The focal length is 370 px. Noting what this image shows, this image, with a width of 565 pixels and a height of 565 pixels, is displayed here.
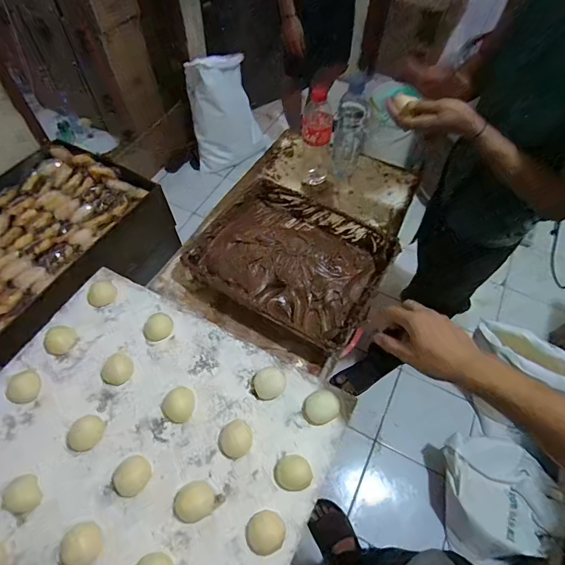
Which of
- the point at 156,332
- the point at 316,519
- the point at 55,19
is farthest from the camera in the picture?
the point at 55,19

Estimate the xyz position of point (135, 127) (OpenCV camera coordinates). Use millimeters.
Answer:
(-866, -916, 2211)

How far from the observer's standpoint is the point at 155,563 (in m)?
0.524

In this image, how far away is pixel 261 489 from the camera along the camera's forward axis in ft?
1.887

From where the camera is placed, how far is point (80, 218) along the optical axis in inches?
48.95

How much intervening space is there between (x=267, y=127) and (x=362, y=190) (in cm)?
181.9

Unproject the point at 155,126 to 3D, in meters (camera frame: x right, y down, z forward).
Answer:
(-0.749, -0.917, 2.203)

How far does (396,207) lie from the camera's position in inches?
35.20

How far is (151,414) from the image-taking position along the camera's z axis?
2.084 ft

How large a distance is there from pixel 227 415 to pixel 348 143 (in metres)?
0.638

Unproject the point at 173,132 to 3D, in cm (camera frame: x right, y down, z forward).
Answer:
(-64.5, -88.4, 221.2)

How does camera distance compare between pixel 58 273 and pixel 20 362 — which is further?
pixel 58 273

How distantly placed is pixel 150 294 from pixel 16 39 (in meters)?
2.215

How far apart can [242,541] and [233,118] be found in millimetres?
2031

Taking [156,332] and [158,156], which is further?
[158,156]

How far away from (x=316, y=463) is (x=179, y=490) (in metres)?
0.213

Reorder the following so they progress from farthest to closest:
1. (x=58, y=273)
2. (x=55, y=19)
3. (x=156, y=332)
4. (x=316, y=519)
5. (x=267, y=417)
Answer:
(x=55, y=19)
(x=58, y=273)
(x=156, y=332)
(x=267, y=417)
(x=316, y=519)

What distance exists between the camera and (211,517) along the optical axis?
21.82 inches

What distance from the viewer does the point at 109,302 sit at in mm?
751

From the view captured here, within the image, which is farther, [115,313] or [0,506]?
[115,313]

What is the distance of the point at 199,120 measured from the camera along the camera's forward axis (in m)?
2.096

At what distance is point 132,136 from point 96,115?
0.321 m

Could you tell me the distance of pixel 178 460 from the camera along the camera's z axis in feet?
1.957
